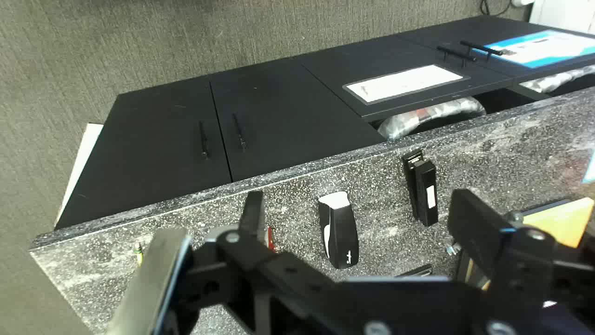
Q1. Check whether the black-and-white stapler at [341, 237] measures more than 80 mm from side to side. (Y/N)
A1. N

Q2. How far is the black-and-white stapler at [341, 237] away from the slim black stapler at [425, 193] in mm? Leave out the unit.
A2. 163

